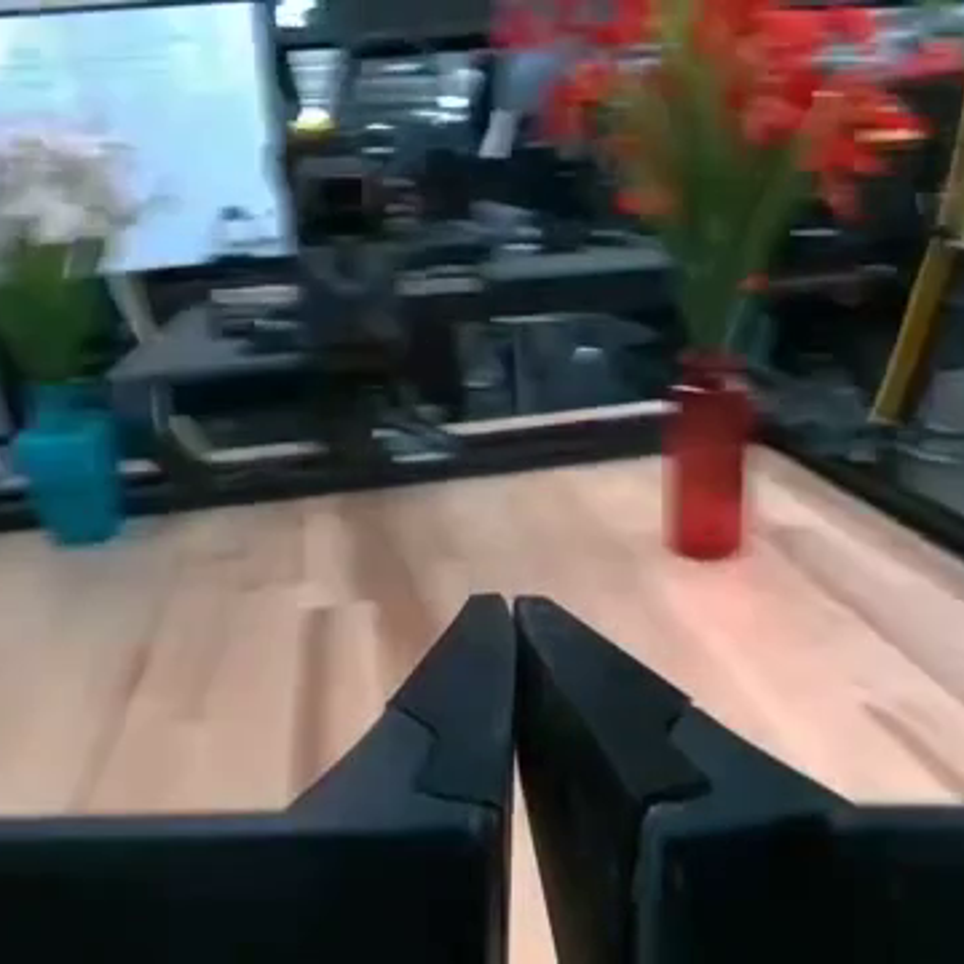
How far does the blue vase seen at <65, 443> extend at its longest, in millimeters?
Looks like 127 millimetres.
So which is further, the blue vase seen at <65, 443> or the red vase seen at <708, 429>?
Farther: the blue vase
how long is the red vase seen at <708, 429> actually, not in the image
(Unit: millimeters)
It measures roughly 130 millimetres.
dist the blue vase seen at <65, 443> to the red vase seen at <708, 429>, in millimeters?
It comes to 471 millimetres.
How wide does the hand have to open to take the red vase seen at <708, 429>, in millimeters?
About 46 millimetres.
